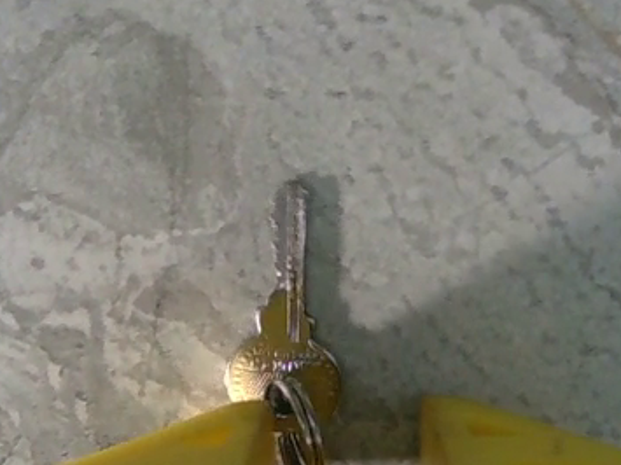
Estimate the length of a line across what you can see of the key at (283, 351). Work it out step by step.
True size ≈ 3.7 cm
Edges: (283, 186), (283, 462)
Size in the image = 462 − 186 = 276 px
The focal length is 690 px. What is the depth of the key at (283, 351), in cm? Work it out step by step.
Distance from the camera = focal length × true size ÷ size in the image = 690 × 3.7 ÷ 276 = 9.2 cm
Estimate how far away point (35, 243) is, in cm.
9.5
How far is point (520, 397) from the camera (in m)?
0.09
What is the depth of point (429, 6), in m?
0.09
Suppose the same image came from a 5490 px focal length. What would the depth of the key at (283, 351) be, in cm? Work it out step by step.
Distance from the camera = focal length × true size ÷ size in the image = 5490 × 3.7 ÷ 276 = 73.6 cm
